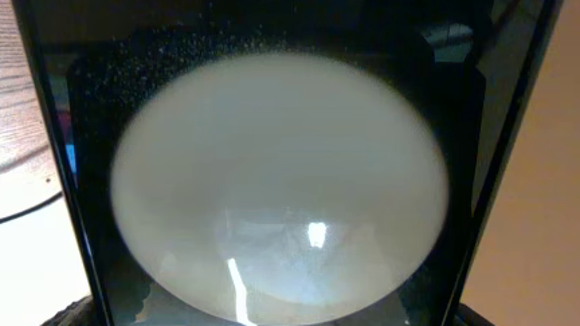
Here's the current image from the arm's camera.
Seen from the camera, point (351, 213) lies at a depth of 7.7 cm.
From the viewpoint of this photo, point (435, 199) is 7.6 cm away.
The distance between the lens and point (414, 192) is 7.6 cm.
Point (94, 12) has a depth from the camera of 6.2 cm.
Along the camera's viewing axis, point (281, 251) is 8.0 cm out.
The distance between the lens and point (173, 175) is 7.2 cm.
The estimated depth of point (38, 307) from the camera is 43.0 cm.
